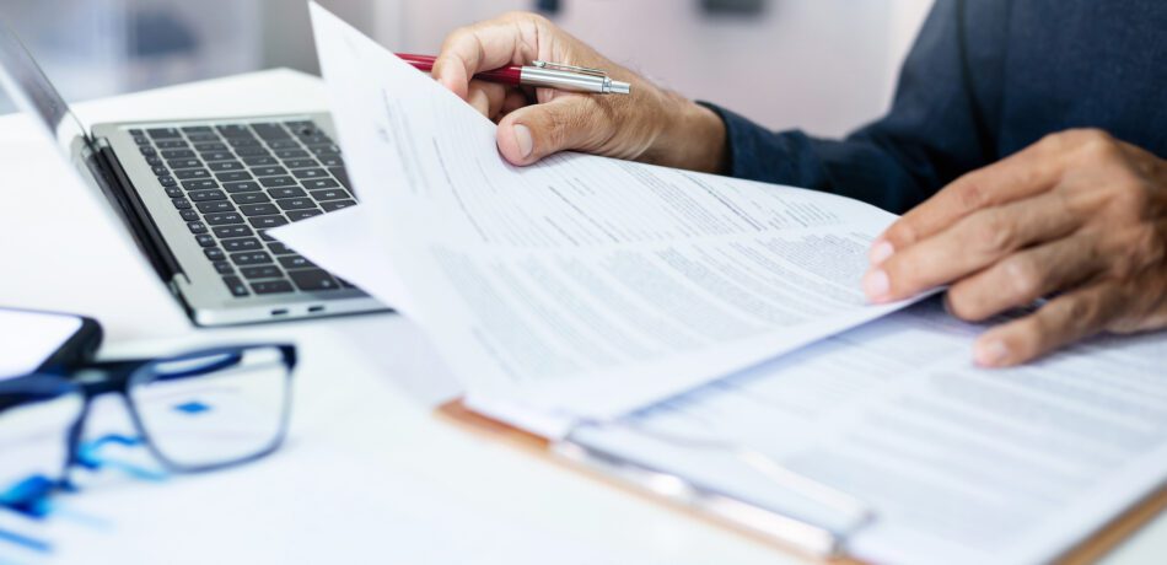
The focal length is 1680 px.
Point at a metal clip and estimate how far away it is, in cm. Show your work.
Location: (570, 68)
Edge pixels: (531, 63), (607, 74)
Apparent span = sqrt((607 - 531)^2 + (74 - 63)^2) = 77 px
Physical span: about 4.1 cm
Depth = focal length * physical span / apparent span = 1680 * 4.1 / 77 = 89.5 cm
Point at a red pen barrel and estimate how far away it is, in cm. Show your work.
Location: (484, 75)
Edge pixels: (397, 55), (521, 79)
Apparent span = sqrt((521 - 397)^2 + (79 - 55)^2) = 126 px
Physical span: about 6.9 cm
Depth = focal length * physical span / apparent span = 1680 * 6.9 / 126 = 92.0 cm
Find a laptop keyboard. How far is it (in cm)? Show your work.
Location: (249, 197)
Edge pixels: (129, 130), (350, 285)
Apparent span = sqrt((350 - 129)^2 + (285 - 130)^2) = 270 px
Physical span: about 14.1 cm
Depth = focal length * physical span / apparent span = 1680 * 14.1 / 270 = 87.7 cm
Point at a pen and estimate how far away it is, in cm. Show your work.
Location: (539, 75)
Edge pixels: (397, 55), (630, 85)
Apparent span = sqrt((630 - 397)^2 + (85 - 55)^2) = 235 px
Physical span: about 12.6 cm
Depth = focal length * physical span / apparent span = 1680 * 12.6 / 235 = 90.1 cm
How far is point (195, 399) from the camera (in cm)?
67.9
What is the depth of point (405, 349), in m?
0.74
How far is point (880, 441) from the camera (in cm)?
65.5
